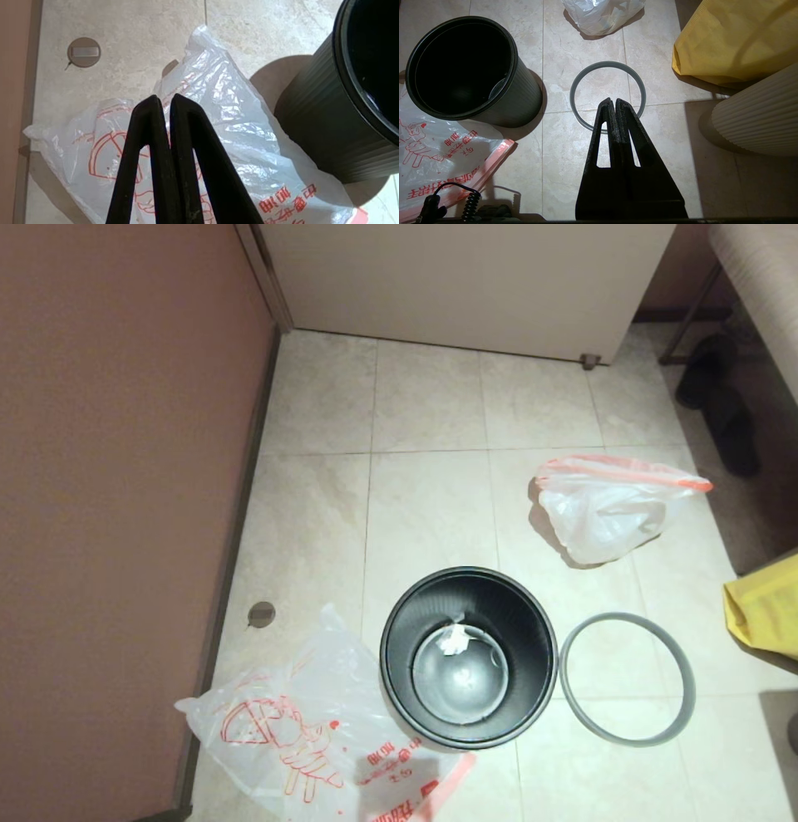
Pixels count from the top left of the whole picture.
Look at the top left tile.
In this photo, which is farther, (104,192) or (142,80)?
(142,80)

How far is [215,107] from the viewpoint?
61.2 cm

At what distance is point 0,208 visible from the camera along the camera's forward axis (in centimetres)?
49.3

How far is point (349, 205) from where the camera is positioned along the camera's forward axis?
0.67 metres

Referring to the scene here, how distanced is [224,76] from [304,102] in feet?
0.38

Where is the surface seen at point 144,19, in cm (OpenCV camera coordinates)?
(-10.4, -16.8, 77.9)

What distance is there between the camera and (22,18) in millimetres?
609

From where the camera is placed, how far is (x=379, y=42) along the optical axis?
2.254 ft

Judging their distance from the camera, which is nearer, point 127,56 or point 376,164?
point 376,164

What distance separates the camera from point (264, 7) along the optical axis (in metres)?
0.84

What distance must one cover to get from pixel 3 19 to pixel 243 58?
0.42 meters

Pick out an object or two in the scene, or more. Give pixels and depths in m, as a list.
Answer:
- new bag (264, 163): 0.609 m

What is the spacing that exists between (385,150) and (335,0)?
442 millimetres

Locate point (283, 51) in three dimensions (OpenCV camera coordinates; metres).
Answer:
(0.145, -0.108, 0.812)

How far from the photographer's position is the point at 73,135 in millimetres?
540

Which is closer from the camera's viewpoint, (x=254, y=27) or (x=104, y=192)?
(x=104, y=192)

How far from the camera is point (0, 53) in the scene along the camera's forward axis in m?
0.50

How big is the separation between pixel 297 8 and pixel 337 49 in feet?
1.22
